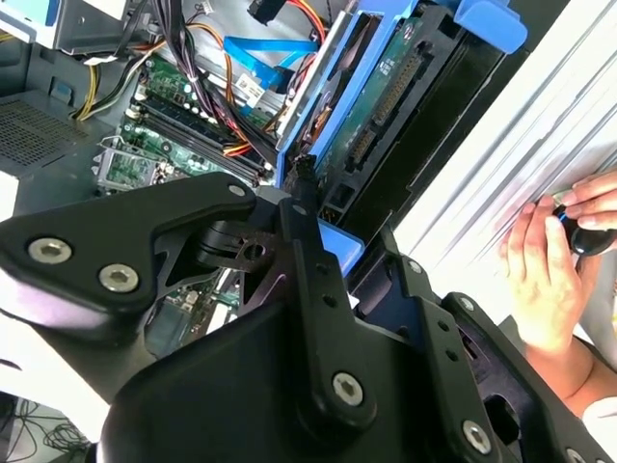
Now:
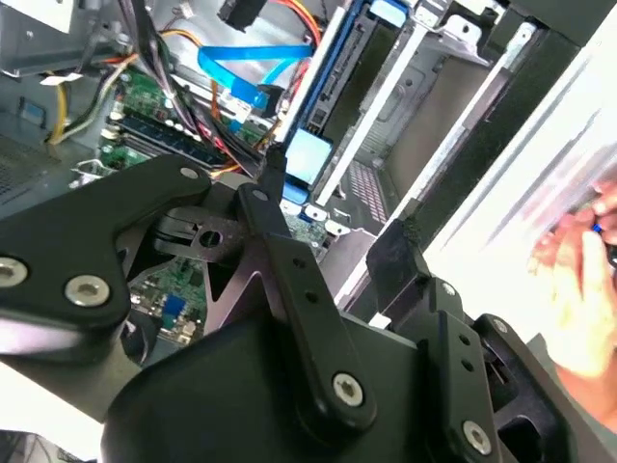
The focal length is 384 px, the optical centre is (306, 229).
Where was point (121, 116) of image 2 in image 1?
[145, 97]
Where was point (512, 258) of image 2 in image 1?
[488, 244]
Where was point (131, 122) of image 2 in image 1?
[153, 103]
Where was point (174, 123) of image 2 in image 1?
[191, 107]
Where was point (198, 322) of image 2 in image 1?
[200, 293]
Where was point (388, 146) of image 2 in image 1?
hidden
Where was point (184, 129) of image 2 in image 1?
[200, 112]
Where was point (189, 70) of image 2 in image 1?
[206, 60]
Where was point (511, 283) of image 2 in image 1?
[486, 267]
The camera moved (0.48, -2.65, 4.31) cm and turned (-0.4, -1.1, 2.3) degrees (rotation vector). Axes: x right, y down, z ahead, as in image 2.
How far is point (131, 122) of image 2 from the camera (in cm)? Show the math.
Match in image 1: (153, 103)
Lens distortion: small
With the camera's turn undone = (153, 103) rotated by (0.4, 1.1, -2.3) degrees = (156, 107)
Disparity in x = 156 − 131 = 25 px
Pixels from centre = 156 − 306 = -150 px
Depth = (focal length × move right − pixels from centre × move ahead) ÷ disparity = (384 × 0.48 − (-150) × 4.31) ÷ 25 = (184.32 − (-646.5)) ÷ 25 = 830.82 ÷ 25 = 33.2 cm
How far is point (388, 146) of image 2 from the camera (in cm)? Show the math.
Match in image 1: hidden, so can't triangulate
Depth by eye ≈ 36.2 cm
